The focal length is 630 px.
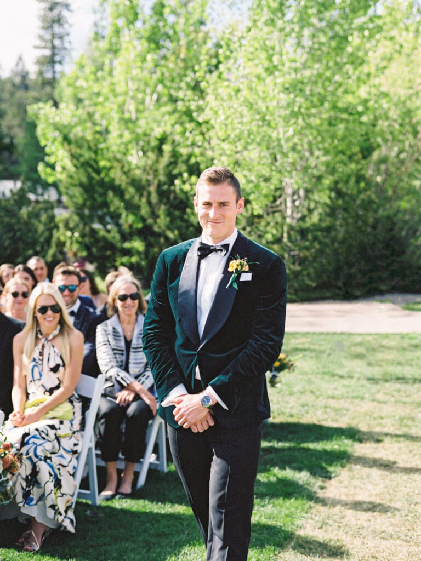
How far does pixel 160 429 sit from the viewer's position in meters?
5.84

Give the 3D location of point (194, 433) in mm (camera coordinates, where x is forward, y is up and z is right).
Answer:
(2906, -709, -75)

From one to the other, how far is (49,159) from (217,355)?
25.3 metres

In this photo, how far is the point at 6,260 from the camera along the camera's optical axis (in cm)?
2112

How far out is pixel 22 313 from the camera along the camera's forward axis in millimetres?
6664

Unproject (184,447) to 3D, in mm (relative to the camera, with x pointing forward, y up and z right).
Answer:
(2932, -782, -122)

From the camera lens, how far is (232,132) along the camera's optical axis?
17109mm

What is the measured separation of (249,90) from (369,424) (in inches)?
466

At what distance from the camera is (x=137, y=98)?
24.2m

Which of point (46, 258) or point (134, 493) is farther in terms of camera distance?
point (46, 258)

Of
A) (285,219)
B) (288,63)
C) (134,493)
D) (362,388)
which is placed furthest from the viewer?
(285,219)

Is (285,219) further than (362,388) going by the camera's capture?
Yes

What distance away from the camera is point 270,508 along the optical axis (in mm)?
4871

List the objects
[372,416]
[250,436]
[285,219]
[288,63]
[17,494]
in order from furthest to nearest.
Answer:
[285,219], [288,63], [372,416], [17,494], [250,436]

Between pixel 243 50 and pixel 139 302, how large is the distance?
1303 cm

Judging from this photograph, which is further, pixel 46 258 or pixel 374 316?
pixel 46 258

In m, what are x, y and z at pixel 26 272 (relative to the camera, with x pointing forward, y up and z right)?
(7.63, 0.10, -2.24)

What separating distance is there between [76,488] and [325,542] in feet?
5.88

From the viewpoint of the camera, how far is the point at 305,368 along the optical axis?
10438mm

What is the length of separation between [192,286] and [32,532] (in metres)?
2.41

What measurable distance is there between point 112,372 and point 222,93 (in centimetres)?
1316

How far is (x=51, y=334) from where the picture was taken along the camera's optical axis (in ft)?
16.2

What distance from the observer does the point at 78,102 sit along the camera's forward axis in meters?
39.0
